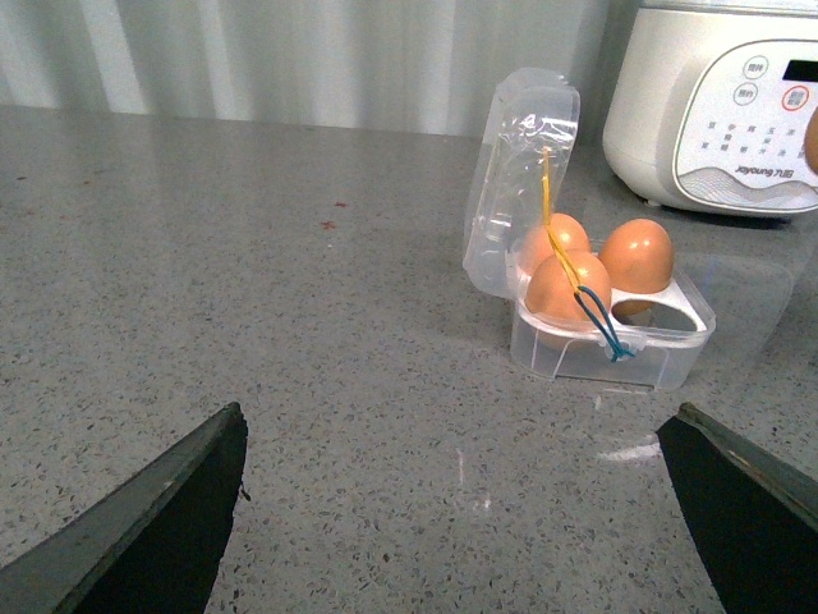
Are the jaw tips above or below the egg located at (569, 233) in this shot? below
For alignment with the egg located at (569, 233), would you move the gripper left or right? right
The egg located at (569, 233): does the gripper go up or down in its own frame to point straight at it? down
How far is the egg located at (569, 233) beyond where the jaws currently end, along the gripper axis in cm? 19.4 centimeters
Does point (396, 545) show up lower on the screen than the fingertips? yes
